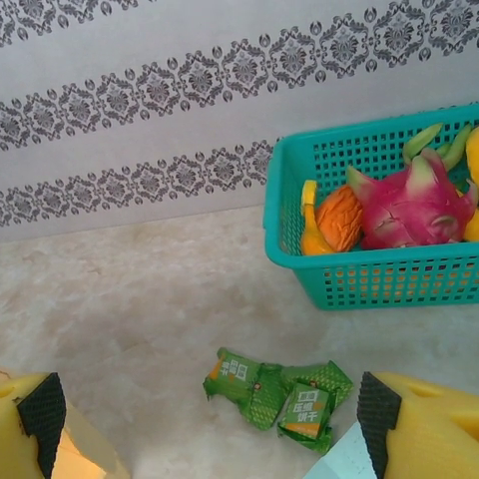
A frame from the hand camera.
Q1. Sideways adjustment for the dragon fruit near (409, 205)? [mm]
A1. right by 193 millimetres

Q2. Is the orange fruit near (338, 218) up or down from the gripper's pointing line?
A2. down

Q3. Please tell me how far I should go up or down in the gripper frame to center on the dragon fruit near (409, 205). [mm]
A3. down by 57 millimetres

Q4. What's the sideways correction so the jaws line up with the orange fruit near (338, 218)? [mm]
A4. right by 145 millimetres

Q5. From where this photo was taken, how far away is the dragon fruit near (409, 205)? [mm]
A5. 375 millimetres

